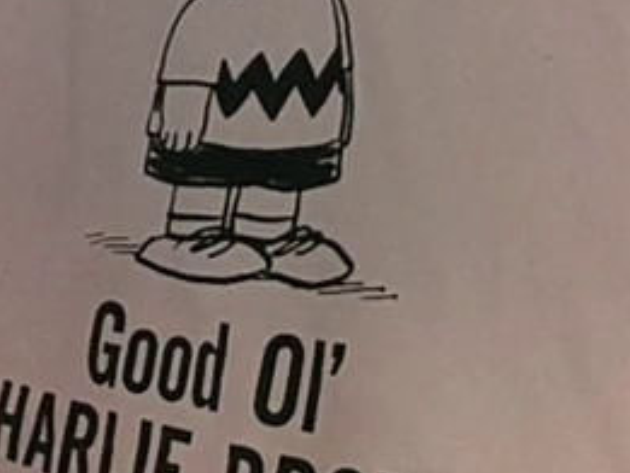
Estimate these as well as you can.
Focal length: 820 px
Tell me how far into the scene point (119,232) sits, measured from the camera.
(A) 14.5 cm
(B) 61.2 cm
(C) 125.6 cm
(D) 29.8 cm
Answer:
D
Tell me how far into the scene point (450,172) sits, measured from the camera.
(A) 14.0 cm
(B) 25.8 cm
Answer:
B
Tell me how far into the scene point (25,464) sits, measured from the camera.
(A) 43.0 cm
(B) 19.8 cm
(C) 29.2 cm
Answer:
C
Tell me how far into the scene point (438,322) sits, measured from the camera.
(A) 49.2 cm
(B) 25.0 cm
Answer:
B
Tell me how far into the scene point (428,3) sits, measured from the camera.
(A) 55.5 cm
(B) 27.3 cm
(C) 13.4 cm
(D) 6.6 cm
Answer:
B
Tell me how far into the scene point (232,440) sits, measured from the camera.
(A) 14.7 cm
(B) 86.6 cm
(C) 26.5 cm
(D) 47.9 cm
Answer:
C
